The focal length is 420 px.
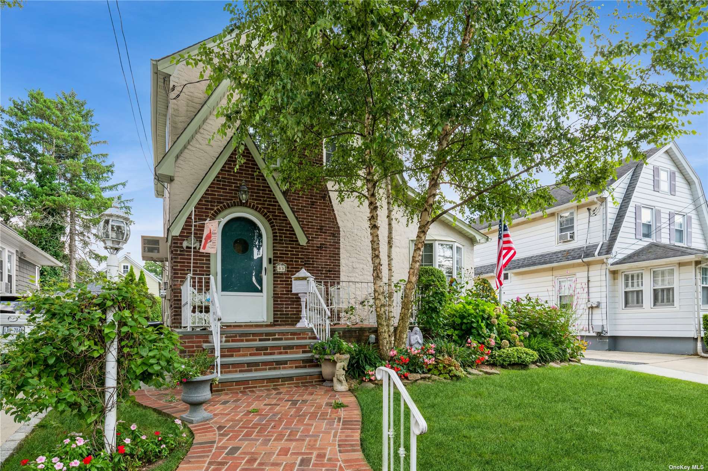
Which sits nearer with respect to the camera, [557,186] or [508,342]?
[557,186]

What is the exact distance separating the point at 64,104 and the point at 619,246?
3116 cm

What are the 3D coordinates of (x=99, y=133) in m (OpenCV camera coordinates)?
(-16.96, -6.78, 28.02)

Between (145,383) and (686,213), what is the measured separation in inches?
804

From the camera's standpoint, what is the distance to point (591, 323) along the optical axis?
15711 millimetres

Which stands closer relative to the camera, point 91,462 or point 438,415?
point 91,462

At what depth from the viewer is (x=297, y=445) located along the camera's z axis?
171 inches

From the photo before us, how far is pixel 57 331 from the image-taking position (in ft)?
11.5

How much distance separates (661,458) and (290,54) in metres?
6.04

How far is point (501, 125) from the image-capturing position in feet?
22.8

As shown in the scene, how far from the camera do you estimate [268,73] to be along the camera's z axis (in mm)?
6094

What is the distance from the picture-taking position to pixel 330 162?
28.6 feet

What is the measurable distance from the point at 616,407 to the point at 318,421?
396cm

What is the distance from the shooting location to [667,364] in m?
10.7

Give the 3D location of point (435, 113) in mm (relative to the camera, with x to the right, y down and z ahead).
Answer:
(1123, -1693, 5820)

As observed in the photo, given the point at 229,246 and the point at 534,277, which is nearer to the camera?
the point at 229,246

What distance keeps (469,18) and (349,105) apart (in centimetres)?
232

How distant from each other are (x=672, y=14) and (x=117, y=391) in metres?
8.30

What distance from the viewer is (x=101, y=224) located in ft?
14.5

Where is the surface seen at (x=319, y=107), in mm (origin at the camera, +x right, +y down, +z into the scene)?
(-506, -1883, 6172)

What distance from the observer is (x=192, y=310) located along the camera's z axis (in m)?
7.95

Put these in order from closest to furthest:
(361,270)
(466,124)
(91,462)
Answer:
(91,462), (466,124), (361,270)

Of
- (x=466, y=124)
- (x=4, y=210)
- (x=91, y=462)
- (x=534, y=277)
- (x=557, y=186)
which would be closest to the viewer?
(x=91, y=462)
